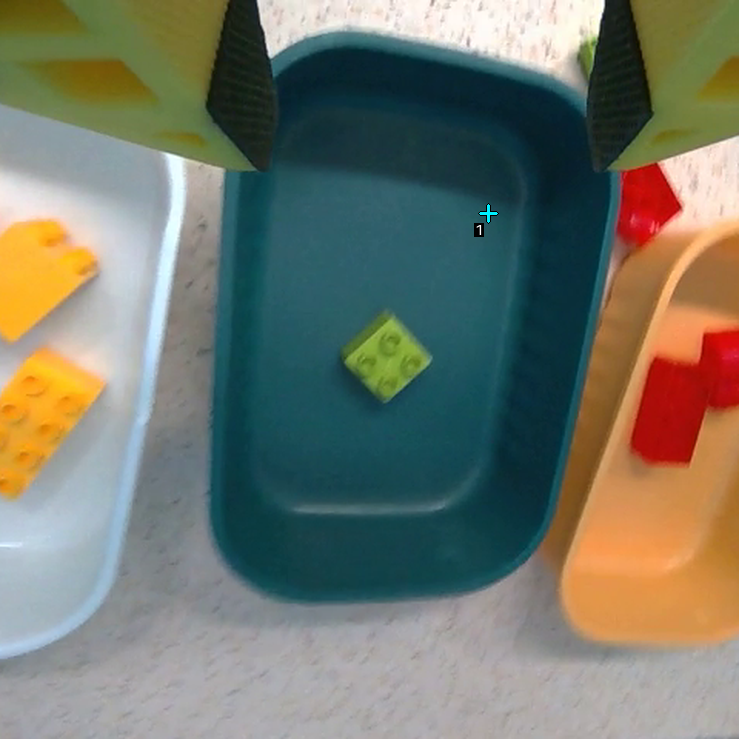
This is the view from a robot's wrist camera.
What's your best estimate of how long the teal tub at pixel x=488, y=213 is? 244mm
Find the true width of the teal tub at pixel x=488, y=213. 162mm
